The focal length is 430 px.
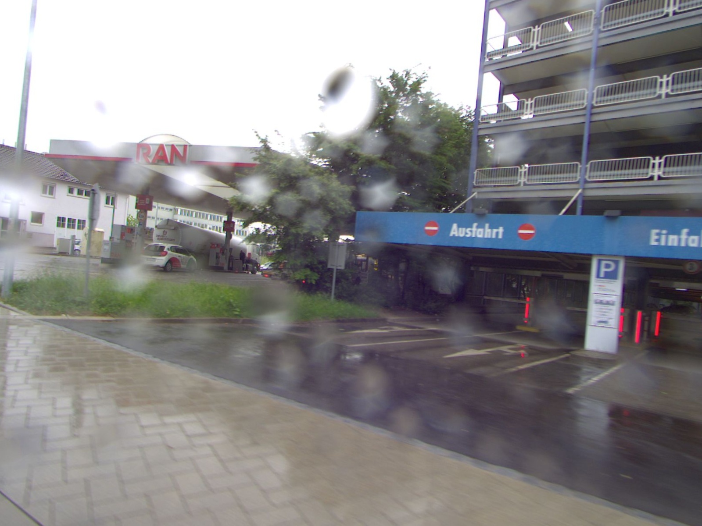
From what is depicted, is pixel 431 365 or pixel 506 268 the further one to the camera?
pixel 506 268

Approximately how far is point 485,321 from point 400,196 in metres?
7.07

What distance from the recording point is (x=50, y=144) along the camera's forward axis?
64.7 ft

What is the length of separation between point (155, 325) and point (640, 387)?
939 centimetres

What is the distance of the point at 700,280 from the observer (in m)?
15.8

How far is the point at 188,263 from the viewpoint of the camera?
24203mm

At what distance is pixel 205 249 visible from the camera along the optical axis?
33495 millimetres

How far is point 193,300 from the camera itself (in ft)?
31.5

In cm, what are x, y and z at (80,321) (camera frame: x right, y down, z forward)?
(-483, 101, 752)

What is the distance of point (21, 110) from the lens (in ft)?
27.8

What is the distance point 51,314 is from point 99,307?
82 centimetres

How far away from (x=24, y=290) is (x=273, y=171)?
7164 millimetres

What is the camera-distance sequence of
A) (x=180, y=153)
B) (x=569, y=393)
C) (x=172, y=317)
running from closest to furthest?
(x=569, y=393)
(x=172, y=317)
(x=180, y=153)

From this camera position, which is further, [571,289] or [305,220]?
[571,289]

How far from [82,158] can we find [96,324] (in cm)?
1499

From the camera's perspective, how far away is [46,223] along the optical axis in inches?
1677

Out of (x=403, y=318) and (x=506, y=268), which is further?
(x=506, y=268)

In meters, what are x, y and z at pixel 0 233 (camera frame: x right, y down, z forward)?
(-33.21, -2.65, 39.91)

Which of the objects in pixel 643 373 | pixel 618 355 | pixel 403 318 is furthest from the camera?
pixel 403 318

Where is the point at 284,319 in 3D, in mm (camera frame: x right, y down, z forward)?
(-1774, 1442, 11364)

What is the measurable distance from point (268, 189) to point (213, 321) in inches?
215

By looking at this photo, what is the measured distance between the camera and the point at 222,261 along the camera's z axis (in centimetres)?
3321

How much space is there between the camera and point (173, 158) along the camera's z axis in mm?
18470
